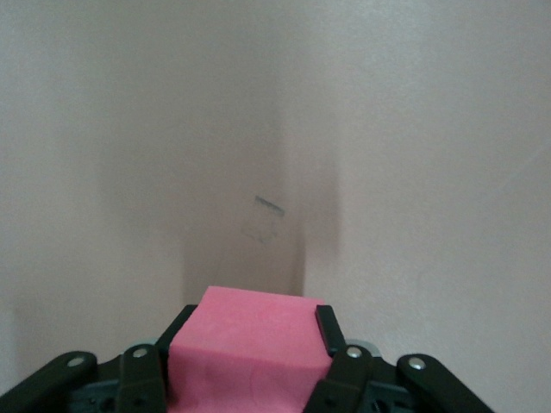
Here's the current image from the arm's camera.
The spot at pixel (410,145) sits 19.2 cm from the camera.
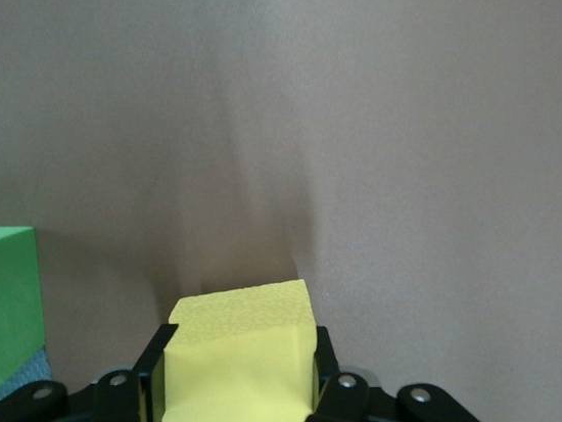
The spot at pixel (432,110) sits 19.4 cm from the camera.
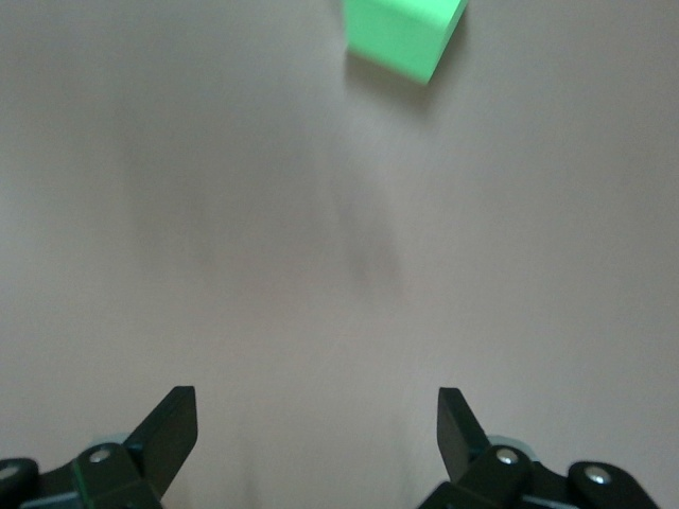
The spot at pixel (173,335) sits 26.7 cm from the camera.
